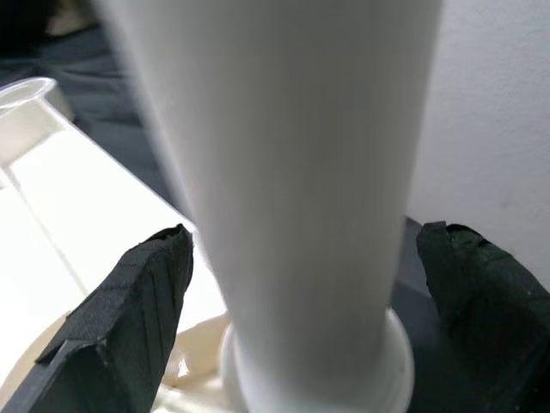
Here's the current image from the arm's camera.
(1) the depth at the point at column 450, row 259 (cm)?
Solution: 8.6 cm
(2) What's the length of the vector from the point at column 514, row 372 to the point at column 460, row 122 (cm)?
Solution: 16.0 cm
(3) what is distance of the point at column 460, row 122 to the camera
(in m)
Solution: 0.194 m
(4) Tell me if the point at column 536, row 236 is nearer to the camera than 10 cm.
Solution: no
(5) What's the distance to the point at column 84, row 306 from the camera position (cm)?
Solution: 6.4 cm
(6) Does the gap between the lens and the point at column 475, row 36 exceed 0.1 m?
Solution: yes
